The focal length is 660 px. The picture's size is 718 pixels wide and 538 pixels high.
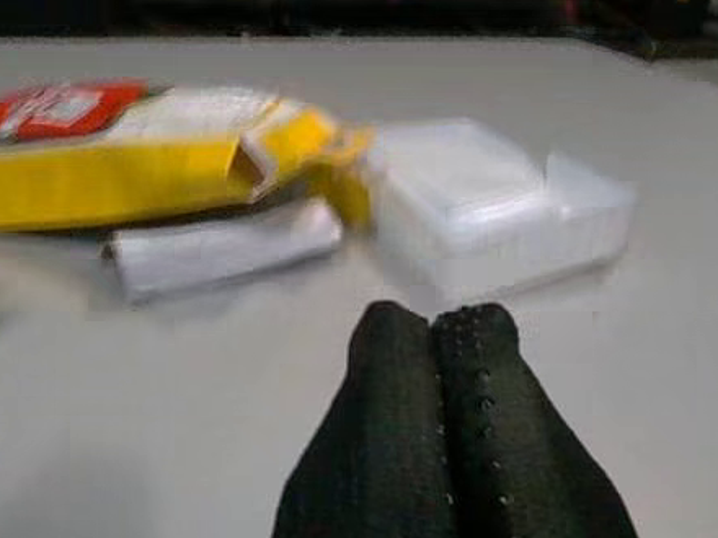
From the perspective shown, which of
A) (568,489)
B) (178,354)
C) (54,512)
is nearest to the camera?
(568,489)

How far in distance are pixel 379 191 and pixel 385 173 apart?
0.012 m

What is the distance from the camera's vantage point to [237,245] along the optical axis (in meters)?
0.283

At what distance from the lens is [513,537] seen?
56 millimetres

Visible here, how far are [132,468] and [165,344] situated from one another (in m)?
0.065

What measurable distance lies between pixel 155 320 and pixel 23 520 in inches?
3.98

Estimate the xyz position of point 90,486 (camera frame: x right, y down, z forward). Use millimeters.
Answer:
(-77, 63, 192)

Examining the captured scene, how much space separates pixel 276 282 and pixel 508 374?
0.232 meters

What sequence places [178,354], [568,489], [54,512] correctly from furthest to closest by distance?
[178,354], [54,512], [568,489]

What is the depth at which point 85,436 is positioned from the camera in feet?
0.686

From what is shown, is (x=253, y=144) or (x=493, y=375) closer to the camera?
(x=493, y=375)

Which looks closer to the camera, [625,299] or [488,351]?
[488,351]

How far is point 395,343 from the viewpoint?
81mm

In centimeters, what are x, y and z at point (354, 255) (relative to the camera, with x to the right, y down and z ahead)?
(-0.2, -0.7, 32.3)

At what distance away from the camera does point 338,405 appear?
7.3 cm

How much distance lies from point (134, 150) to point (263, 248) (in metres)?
0.066

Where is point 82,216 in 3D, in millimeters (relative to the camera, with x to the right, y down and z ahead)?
(-117, -23, 286)

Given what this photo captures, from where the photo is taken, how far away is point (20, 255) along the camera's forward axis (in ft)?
1.028

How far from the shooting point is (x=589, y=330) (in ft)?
0.924

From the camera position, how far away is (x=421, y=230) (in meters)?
0.292

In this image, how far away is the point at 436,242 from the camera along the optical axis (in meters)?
0.283

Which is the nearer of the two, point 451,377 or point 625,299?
point 451,377

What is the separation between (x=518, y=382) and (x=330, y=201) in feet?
0.844
